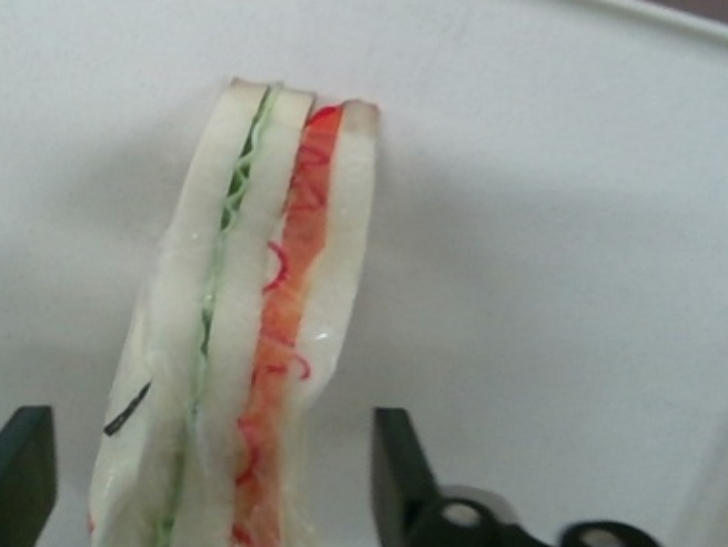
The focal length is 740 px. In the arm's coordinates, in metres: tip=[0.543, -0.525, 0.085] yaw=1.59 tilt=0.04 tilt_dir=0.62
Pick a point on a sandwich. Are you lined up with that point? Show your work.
Sandwich: at (258, 340)
Where the gripper would land: (219, 402)
Gap right in the picture ≈ 0.010 m
Gap up in the picture ≈ 0.015 m
Picture right, in the arm's axes = (cos(yaw), sin(yaw)) = (cos(1.59), sin(1.59)) = (-0.019, 1.000)
Picture up, in the arm's axes = (-sin(yaw), cos(yaw)) = (-1.000, -0.019)
Move = gap right × picture right + gap up × picture up = 0.010 × (-0.019, 1.000) + 0.015 × (-1.000, -0.019) = (-0.015, 0.010) m
New position = tip + move = (0.543, -0.525) + (-0.015, 0.010) = (0.528, -0.515) m
Distance to move = √((-0.015)² + 0.010²) = 0.018 m
Lined up (within 0.02 m)? 0.018 < 0.02, so yes
